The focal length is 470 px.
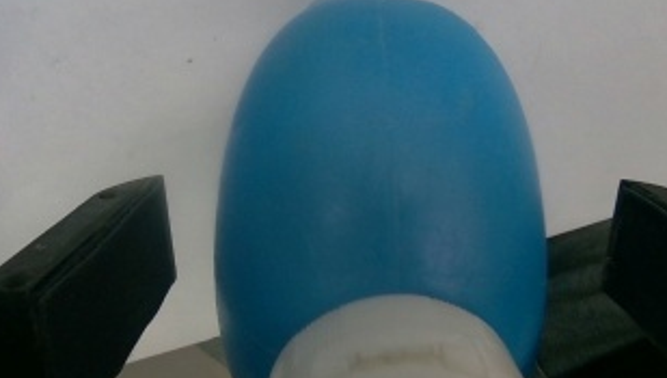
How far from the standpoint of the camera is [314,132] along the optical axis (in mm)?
66

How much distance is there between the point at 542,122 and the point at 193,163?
17.3cm

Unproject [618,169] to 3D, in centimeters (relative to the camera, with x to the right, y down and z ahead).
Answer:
(14.6, -1.0, 23.7)

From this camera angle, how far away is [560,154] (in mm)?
233

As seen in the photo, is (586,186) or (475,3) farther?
(586,186)

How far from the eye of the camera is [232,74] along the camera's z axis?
0.707 feet

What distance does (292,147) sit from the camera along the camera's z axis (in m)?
0.066

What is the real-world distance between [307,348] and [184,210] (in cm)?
20.1

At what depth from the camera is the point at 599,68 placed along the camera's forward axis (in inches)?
8.53

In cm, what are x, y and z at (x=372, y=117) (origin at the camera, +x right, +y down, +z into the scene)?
(0.5, -1.0, 6.5)

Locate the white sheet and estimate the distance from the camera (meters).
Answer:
[583,33], 0.210 meters

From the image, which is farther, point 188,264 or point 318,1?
point 188,264

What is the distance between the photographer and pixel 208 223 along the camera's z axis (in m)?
0.246

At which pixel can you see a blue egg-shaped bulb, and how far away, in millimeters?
(378, 119), 65 millimeters

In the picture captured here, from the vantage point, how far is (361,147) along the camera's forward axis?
64 millimetres

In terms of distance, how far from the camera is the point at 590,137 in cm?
23.0

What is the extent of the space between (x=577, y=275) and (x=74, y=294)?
1.294 ft

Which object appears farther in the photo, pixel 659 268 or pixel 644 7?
pixel 644 7

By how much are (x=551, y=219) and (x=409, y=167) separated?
216mm
